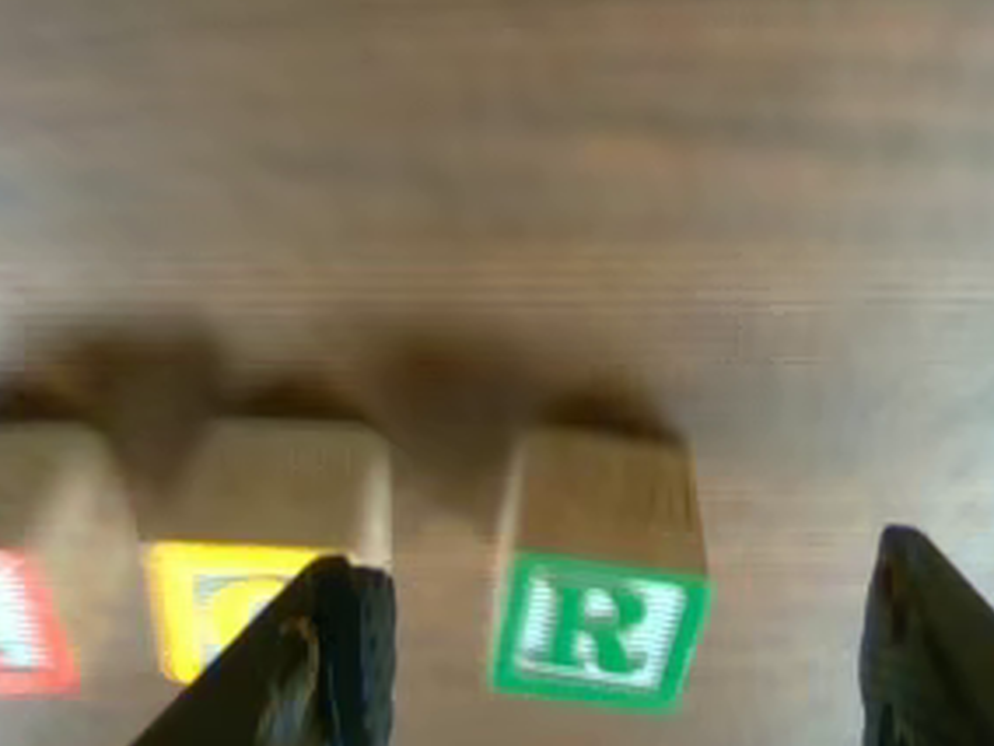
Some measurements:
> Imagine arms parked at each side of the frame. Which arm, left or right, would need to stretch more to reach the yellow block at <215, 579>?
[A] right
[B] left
[A] right
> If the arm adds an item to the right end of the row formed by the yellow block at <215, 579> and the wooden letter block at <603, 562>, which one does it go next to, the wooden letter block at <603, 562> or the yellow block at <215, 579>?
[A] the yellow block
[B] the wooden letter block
[B] the wooden letter block
